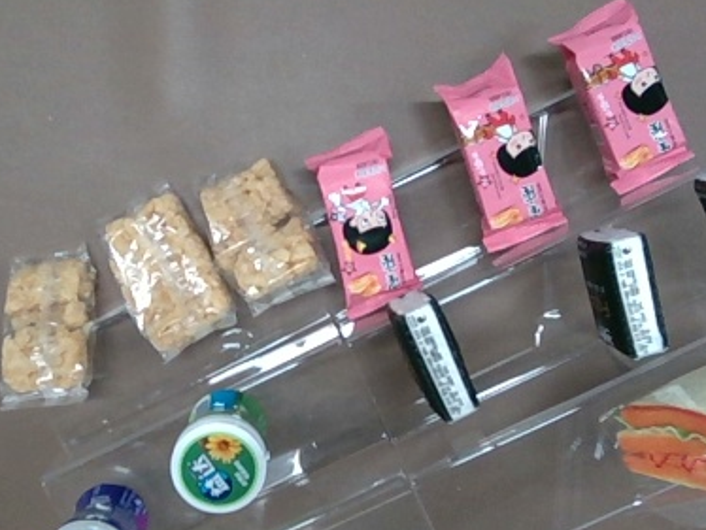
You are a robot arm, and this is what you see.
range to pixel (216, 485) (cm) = 40.4
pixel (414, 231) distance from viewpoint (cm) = 57.2
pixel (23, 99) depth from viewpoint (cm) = 53.9
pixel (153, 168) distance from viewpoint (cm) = 55.1
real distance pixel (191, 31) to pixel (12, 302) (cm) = 24.4
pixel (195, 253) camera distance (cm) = 51.8
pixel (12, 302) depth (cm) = 51.7
